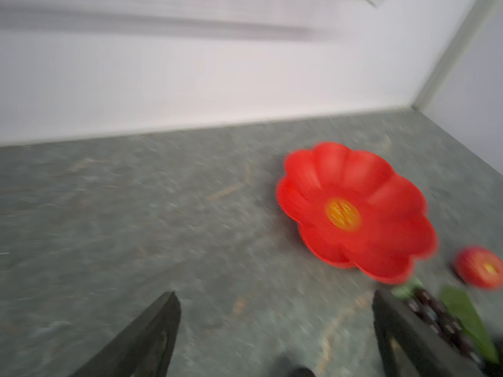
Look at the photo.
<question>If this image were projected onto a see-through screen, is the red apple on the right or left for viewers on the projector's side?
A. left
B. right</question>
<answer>B. right</answer>
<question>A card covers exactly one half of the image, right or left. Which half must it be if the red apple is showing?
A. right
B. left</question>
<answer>B. left</answer>
